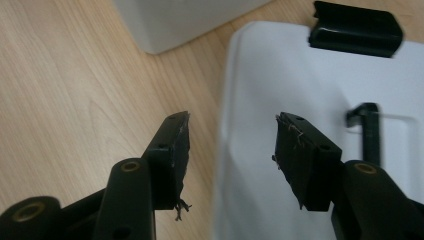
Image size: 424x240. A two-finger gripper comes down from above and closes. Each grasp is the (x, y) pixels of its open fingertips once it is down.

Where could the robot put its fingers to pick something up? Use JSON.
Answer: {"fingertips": [[344, 176], [345, 91]]}

